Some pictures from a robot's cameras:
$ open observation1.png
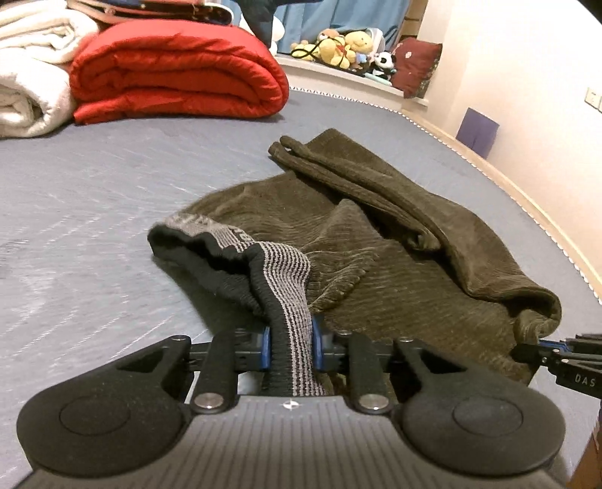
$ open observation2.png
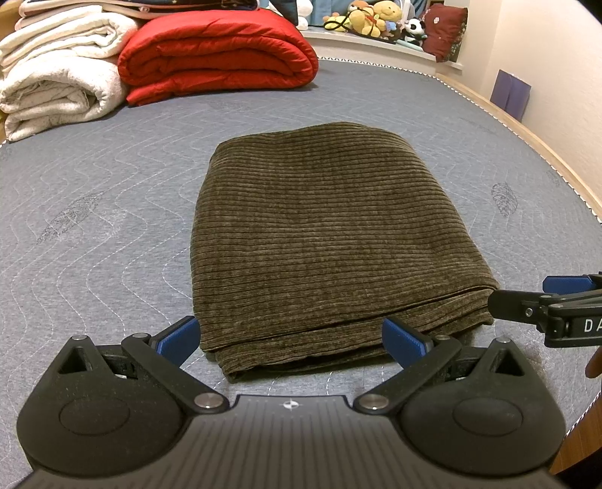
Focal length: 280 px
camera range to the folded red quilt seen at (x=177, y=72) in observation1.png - 53.7 centimetres.
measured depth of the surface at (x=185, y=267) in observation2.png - 30.6 centimetres.
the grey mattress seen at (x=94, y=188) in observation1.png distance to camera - 33.6 centimetres.
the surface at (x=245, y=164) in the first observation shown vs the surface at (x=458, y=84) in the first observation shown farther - The surface at (x=458, y=84) in the first observation shown.
